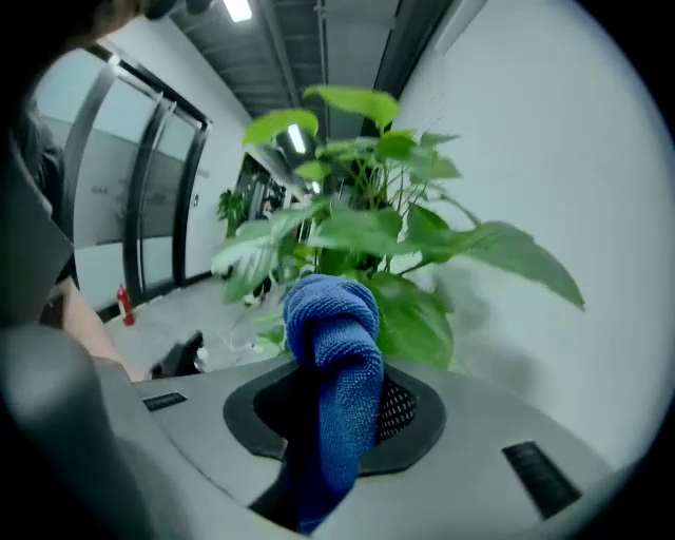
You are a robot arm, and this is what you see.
how far away is the plant near (379, 232) from the camera in this shot
I need it in inches. Number only. 6.8
how far away is the cloth near (335, 359) from the camera in this shot
I need it in inches. Number only. 2.5
how far away is the surface at (332, 302) from the camera in this shot
I need it in inches. Number only. 3.0
how far away is the surface at (212, 204) from the camera in this shot
I need it in inches. Number only. 89.7
how far away is the surface at (449, 287) from the camera in this shot
I need it in inches. Number only. 19.0
how far away is the surface at (411, 219) from the camera in this shot
I need it in inches. Number only. 9.9
Does the surface at (317, 253) fall at a range of less than 35 inches from the camera? (Y/N) Y
Could you tell me how far apart the plant near (379, 232) and the cloth near (335, 359) really are (inches)? Number only. 5.7
